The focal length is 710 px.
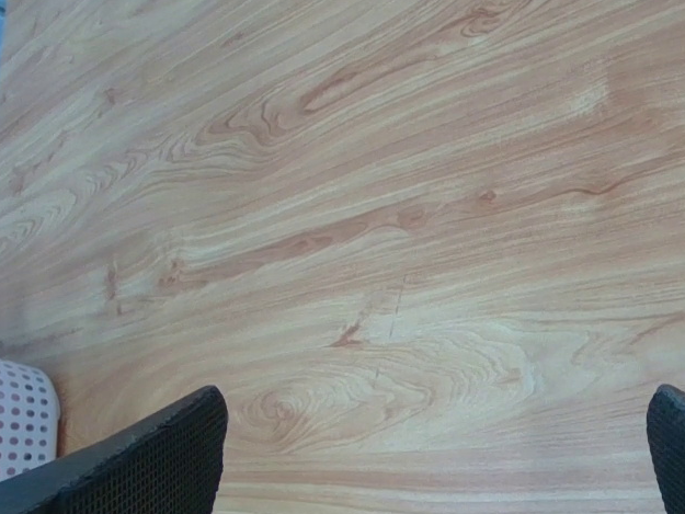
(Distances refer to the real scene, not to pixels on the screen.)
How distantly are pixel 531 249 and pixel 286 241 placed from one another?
178mm

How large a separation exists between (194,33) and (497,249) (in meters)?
0.363

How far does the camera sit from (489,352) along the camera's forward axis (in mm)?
324

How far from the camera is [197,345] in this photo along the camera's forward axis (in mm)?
496

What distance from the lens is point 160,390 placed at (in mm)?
519

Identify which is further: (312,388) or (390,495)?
(312,388)

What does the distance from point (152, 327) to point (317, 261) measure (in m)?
0.179

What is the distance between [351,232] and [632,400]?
0.634 ft

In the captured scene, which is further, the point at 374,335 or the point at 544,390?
the point at 374,335

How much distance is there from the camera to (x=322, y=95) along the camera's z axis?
45.6cm

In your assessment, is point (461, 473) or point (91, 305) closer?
point (461, 473)

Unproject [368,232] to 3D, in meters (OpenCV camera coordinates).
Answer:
(0.016, -0.013, 0.399)

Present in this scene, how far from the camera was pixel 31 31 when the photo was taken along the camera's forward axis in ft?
2.816

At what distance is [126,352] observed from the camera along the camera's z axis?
0.563 metres

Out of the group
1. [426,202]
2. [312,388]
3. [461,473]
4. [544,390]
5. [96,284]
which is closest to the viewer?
[544,390]

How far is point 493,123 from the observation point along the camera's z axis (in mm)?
352

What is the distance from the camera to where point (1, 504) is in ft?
0.293

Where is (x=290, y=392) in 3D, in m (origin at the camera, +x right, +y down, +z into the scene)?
(-0.029, 0.080, 0.417)

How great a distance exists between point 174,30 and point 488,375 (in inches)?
16.89

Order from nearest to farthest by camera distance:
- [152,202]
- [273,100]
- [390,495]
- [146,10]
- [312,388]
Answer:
[390,495], [312,388], [273,100], [152,202], [146,10]

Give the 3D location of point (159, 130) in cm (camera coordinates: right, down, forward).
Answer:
(-14.3, -9.9, 59.8)

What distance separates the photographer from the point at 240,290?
0.474m

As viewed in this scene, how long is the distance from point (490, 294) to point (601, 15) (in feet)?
0.454
